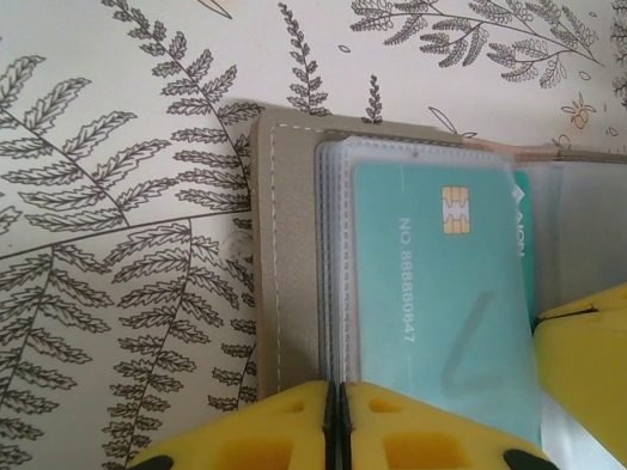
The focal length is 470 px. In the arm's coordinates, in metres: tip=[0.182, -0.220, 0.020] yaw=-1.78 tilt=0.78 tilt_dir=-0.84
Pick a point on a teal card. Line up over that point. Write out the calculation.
Teal card: at (445, 334)
Where the gripper would land: (315, 395)
Error right in the image ≈ 0.026 m
Error up in the image ≈ 0.014 m
Image right, in the arm's axes = (cos(yaw), sin(yaw)) = (cos(-1.78), sin(-1.78)) = (-0.208, -0.978)
Image up, in the arm's axes = (-sin(yaw), cos(yaw)) = (0.978, -0.208)
Move = error right · image right + error up · image up = 0.026 · (-0.208, -0.978) + 0.014 · (0.978, -0.208) = (0.008, -0.028) m
Goal = tip + move = (0.182, -0.220) + (0.008, -0.028) = (0.190, -0.248) m
Distance to move = √(0.008² + (-0.028)²) = 0.029 m
Lined up to begin with (within 0.02 m)? 0.029 ≥ 0.02, so no
